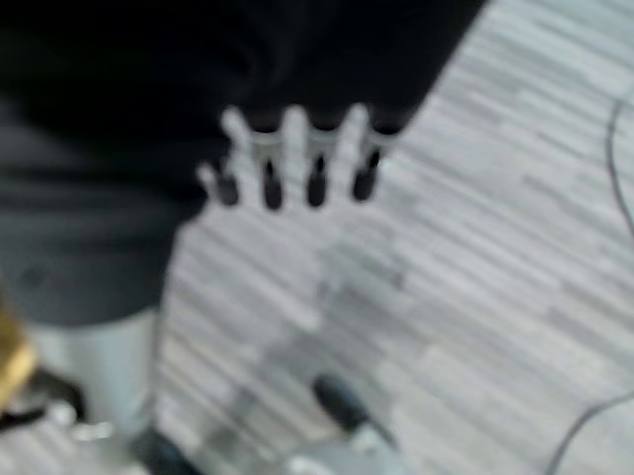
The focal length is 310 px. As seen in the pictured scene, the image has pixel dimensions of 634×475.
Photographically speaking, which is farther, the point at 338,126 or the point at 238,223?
the point at 238,223

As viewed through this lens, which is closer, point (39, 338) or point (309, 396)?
point (39, 338)

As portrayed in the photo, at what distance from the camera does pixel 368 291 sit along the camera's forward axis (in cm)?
67.1

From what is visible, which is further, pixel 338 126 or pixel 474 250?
pixel 474 250

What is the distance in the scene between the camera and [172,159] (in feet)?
0.321

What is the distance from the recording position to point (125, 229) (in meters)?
0.113

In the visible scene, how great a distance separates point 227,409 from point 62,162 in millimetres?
648

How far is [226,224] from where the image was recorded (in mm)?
740

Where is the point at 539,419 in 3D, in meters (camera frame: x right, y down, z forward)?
(0.436, 0.306, 0.574)

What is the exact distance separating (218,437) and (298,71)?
700 mm

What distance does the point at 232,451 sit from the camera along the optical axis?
24.14 inches

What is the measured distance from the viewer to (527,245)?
67.2cm

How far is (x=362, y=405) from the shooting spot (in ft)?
1.932

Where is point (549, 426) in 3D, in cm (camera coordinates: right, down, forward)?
(45.1, 31.7, 56.9)

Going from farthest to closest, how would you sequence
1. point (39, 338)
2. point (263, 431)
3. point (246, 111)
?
point (263, 431), point (39, 338), point (246, 111)

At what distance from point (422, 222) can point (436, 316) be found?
0.682ft

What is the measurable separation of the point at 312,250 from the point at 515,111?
0.611 m

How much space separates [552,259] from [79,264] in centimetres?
81.6

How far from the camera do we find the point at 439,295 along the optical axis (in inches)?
25.80

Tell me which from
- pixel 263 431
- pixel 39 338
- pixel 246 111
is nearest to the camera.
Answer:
pixel 246 111

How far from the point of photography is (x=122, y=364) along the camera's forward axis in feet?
0.676

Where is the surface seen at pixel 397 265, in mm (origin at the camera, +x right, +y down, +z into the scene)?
(208, 29, 681)

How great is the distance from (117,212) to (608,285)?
2.871ft
